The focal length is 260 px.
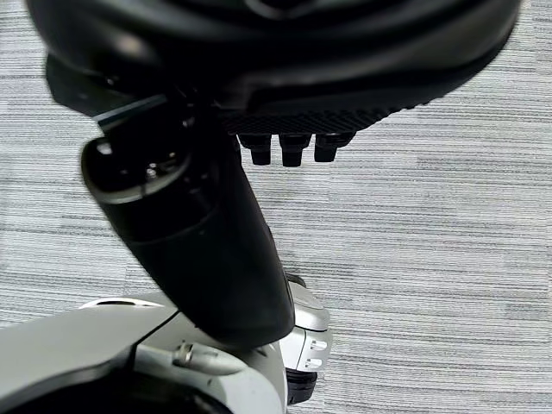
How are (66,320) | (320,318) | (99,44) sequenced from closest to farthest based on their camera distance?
1. (99,44)
2. (66,320)
3. (320,318)

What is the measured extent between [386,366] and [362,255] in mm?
255

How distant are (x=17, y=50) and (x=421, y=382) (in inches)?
53.77

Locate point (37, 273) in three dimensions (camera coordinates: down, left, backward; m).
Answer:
(0.155, 0.612, -0.667)

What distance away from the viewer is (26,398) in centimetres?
7.1

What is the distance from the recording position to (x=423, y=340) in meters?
0.589

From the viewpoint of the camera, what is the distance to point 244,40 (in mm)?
40

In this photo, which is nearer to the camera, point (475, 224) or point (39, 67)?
point (475, 224)

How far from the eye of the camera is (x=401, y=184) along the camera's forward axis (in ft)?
2.038

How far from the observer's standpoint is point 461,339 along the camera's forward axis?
58.4cm

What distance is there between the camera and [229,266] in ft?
0.202

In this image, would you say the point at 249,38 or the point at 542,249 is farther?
the point at 542,249

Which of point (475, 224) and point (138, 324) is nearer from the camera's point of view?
point (138, 324)

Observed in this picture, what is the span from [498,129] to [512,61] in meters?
0.177

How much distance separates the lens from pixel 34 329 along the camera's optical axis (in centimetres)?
10.0

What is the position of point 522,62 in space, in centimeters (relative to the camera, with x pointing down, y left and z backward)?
(-36.7, -60.0, -62.0)

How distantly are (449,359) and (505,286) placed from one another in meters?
0.208

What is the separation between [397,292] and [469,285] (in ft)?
0.532

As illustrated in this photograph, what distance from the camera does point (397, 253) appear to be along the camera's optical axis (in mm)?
608

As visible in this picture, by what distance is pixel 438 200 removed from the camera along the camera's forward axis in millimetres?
611

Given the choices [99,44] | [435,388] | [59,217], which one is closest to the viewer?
[99,44]

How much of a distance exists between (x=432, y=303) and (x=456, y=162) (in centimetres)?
33.4

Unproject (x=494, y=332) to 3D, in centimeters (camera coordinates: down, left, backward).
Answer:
(26.8, -49.4, -58.0)
